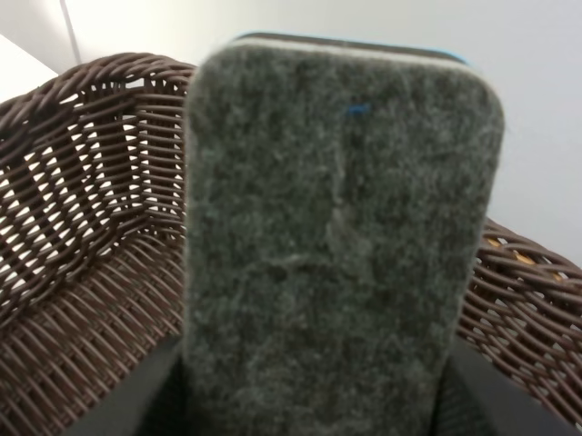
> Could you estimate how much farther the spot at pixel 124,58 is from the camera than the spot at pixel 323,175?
15.9 centimeters.
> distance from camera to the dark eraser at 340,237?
7.8 centimeters.
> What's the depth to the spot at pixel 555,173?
28.6 centimeters.
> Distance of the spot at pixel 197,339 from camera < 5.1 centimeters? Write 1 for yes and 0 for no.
0
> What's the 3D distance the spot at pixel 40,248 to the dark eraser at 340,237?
20.0 centimeters.
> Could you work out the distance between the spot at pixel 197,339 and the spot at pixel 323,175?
3.2 centimeters.
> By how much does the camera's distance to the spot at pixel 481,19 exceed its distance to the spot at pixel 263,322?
18.2 centimeters.
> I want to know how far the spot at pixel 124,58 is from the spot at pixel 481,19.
16.7 centimeters.
